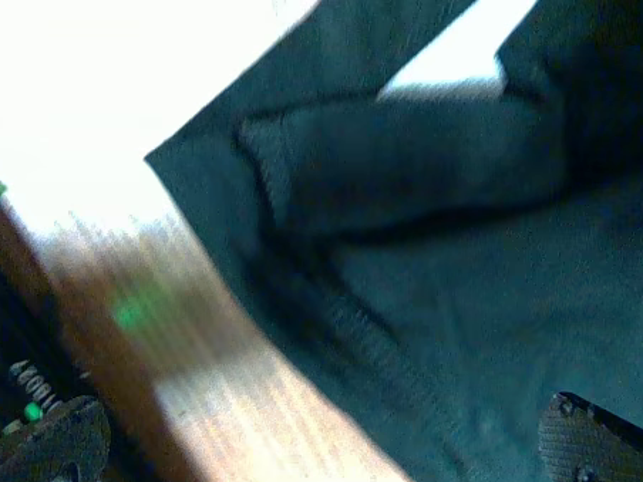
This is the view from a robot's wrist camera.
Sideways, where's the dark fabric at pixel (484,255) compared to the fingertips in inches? 2.0in to the right, roughly.
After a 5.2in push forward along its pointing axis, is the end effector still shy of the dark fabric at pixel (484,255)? No.
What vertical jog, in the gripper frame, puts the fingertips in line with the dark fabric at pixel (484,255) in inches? That's 0.3in up, gripper frame.
